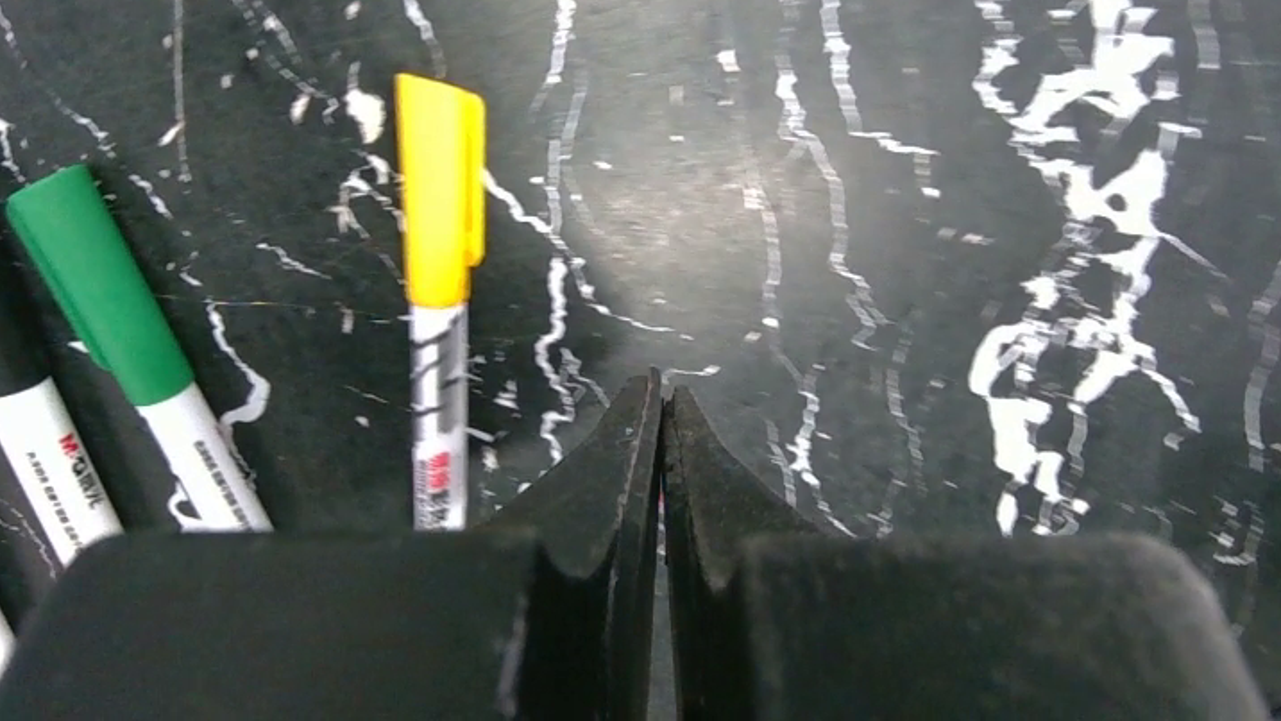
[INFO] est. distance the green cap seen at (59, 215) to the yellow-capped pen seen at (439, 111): 61 mm
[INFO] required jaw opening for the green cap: 14 mm
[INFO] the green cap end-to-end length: 41 mm
